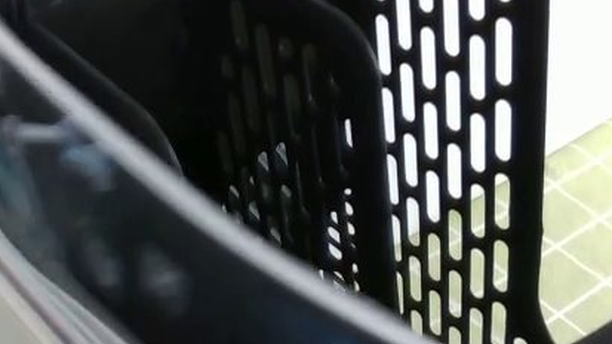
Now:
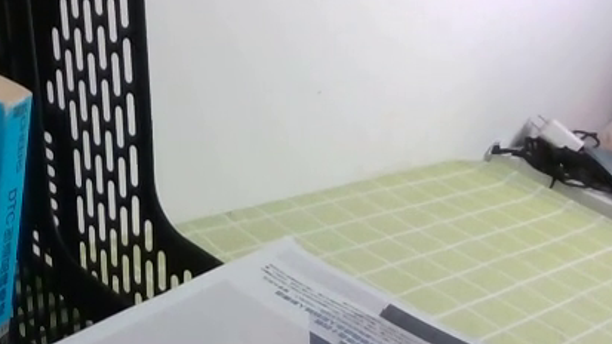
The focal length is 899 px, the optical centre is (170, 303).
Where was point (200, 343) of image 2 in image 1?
out of view
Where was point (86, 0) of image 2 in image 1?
[429, 32]
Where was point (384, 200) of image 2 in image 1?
out of view
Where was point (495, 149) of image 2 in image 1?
out of view
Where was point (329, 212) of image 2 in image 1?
out of view
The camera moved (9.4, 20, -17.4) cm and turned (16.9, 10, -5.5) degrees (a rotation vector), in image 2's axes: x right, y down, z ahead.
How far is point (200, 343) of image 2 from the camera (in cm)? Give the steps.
Same point in image 1: out of view, so can't triangulate
Depth by eye ≈ 44.3 cm
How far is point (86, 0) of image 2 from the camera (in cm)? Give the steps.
Same point in image 1: (429, 32)
Lens distortion: small
Without the rotation = (429, 32) rotated by (-16.9, -10, 5.5) degrees = (269, 326)
Parallax in y = 326 − 0 = 326 px
Pixels from centre = 326 − 303 = 23 px
Depth = (focal length × move down − pixels from centre × move ahead) ÷ parallax = (899 × 20 − 23 × (-17.4)) ÷ 326 = (17980 − (-400.2)) ÷ 326 = 18380.2 ÷ 326 = 56.4 cm
